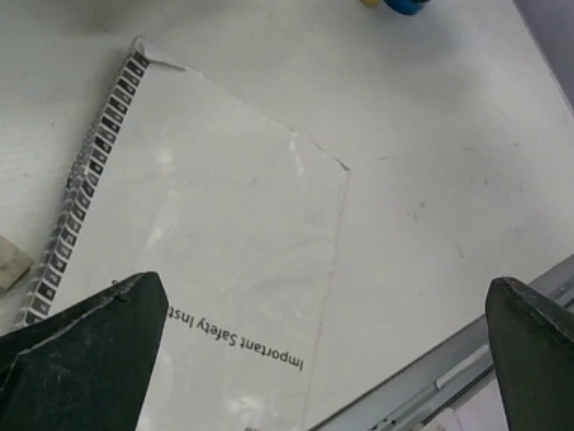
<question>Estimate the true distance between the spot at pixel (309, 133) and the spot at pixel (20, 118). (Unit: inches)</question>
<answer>I get 8.0 inches.</answer>
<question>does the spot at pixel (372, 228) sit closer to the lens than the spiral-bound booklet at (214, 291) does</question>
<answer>No</answer>
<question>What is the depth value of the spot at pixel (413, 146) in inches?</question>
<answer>Depth: 20.5 inches.</answer>
